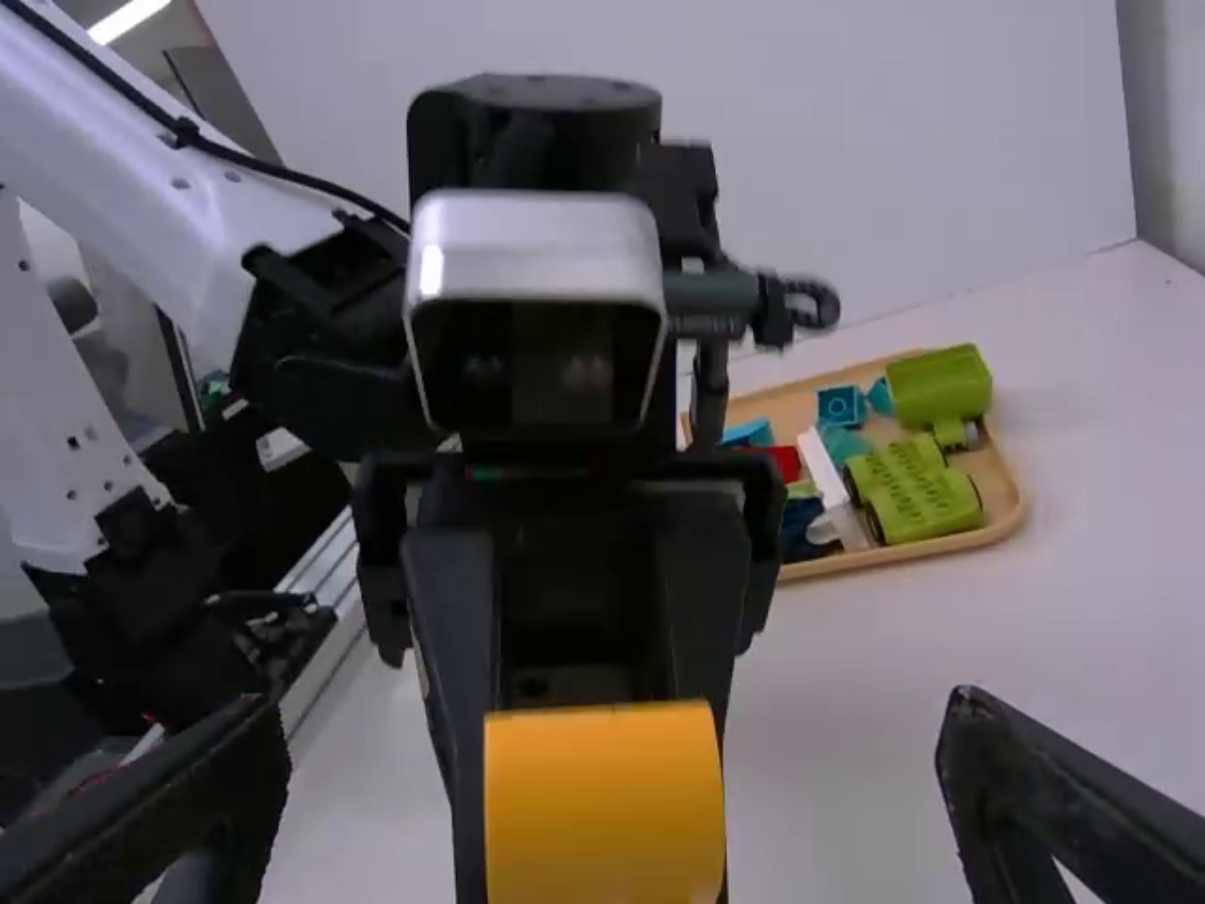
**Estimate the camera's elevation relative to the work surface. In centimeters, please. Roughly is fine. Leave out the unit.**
29

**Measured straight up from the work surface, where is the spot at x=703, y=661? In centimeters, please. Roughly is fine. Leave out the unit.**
20

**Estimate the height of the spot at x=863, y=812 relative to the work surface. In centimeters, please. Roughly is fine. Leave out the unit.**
0

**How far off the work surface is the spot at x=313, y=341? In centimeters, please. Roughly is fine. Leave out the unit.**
26

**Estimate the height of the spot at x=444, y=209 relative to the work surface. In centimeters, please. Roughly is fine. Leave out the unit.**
29

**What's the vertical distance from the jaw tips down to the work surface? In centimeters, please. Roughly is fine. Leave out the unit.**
22

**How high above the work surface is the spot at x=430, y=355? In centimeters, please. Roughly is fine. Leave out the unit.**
27

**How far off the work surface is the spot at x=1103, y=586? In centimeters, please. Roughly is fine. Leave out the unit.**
0

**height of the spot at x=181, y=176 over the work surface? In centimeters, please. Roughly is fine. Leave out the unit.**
33

